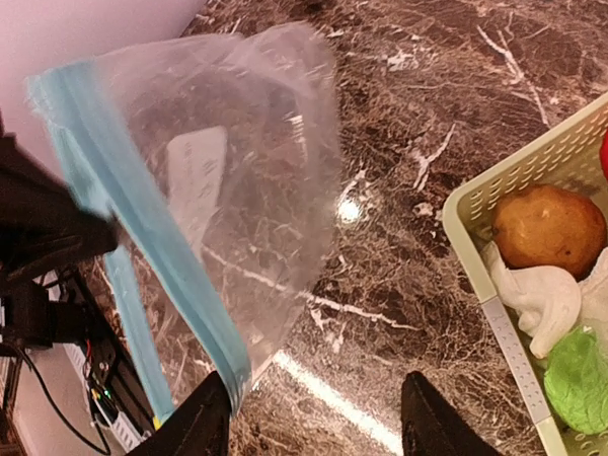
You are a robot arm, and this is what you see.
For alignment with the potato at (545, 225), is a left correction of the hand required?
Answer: No.
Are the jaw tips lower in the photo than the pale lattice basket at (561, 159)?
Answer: Yes.
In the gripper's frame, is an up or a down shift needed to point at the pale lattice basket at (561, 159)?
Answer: up
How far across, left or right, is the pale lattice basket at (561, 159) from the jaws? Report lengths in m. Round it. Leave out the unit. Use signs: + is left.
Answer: -0.19
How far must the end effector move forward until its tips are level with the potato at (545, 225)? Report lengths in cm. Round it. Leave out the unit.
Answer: 10
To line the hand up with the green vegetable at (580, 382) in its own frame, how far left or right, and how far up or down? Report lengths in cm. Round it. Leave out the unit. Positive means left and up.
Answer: -13, -4
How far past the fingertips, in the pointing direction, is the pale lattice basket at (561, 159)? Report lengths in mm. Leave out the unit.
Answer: 150
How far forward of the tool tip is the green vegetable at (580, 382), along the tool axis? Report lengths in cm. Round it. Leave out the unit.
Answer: 1
